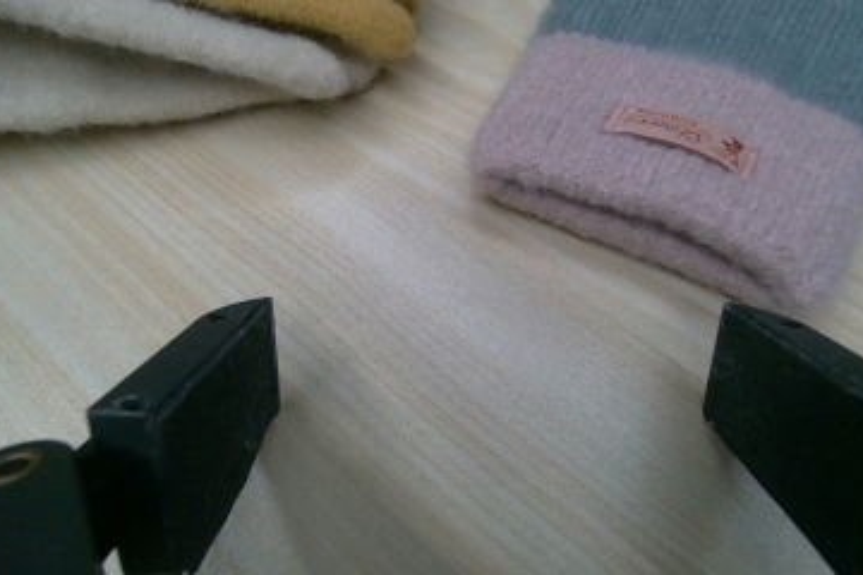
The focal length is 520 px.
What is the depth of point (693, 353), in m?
0.106
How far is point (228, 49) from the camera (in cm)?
11.6
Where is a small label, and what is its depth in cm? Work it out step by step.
Pixel: (667, 128)
Opposite edges: (615, 112), (753, 160)
Size in the image = √((753 - 615)² + (160 - 112)²) = 146 px
Real size ≈ 3.0 cm
Depth = focal length · real size / size in the image = 520 · 3.0 / 146 = 10.7 cm
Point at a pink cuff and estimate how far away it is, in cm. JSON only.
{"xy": [756, 235], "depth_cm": 9.9}
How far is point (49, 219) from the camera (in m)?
0.123
